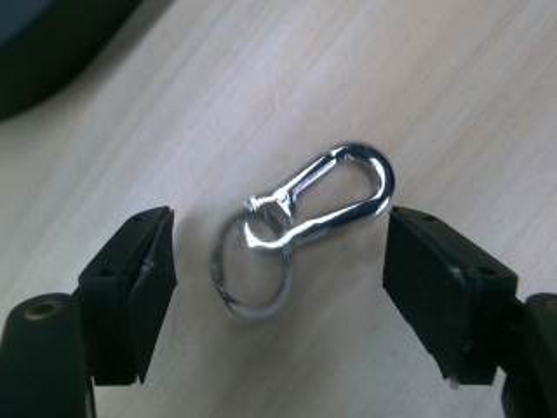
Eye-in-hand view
**In this photo, does the metal clip at (301, 223) lie less than 2 inches from the point the shot was taken from? Answer yes or no.**
No

**What distance separates point (335, 192) from the camera?**
4.7 inches

**Q: distance between the metal clip at (301, 223) and point (234, 141)?**
1.3 inches

**What's the depth of point (460, 363) in this frame?**
2.9 inches

